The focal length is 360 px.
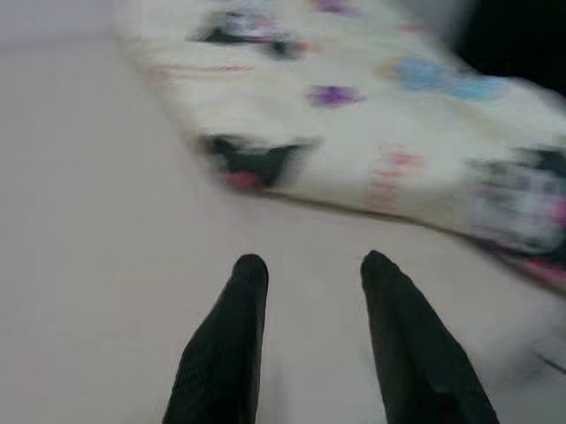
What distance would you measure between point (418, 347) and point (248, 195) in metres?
0.439

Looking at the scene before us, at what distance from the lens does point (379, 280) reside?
0.092 metres

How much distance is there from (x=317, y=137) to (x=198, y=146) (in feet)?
0.605

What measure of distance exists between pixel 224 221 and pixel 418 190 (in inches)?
9.82

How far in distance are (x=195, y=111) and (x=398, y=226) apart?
1.104 ft

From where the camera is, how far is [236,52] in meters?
0.642

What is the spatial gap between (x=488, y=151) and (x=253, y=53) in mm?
434

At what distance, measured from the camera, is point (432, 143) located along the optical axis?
1.451 feet

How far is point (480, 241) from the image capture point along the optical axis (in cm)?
49.1

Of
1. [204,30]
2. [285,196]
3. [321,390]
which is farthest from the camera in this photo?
[204,30]

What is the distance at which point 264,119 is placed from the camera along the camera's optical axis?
513 millimetres

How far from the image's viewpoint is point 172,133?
562 mm

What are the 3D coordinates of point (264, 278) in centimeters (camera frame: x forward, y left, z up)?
(9.5, 0.6, -1.7)

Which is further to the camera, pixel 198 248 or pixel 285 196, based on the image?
pixel 285 196

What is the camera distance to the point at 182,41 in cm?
64.6

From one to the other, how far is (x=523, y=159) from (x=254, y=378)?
0.449 metres

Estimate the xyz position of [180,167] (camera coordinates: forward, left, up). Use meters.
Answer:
(0.518, 0.154, 0.067)

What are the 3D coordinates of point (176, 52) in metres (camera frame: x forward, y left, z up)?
(0.624, 0.194, 0.283)

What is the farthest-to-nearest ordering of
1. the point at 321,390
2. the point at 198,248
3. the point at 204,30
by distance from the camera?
1. the point at 204,30
2. the point at 198,248
3. the point at 321,390

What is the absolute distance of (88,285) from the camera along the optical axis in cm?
39.4

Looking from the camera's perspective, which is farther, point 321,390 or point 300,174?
point 300,174

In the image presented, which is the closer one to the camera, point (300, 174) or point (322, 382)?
point (322, 382)

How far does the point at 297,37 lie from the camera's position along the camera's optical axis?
0.730m
